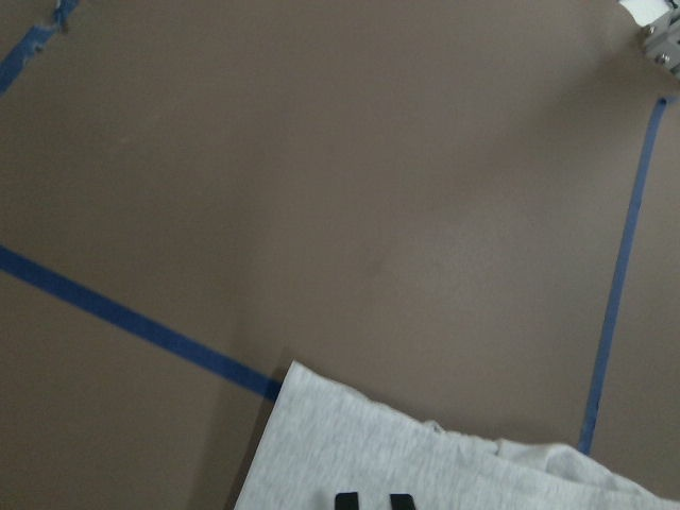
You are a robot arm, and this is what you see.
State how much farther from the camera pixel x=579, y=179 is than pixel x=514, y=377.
5.7cm
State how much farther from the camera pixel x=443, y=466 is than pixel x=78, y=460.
5.2cm
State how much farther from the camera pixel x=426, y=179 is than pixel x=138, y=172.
5.8cm
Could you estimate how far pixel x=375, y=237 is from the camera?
30.2cm
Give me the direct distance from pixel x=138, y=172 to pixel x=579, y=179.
30.5cm
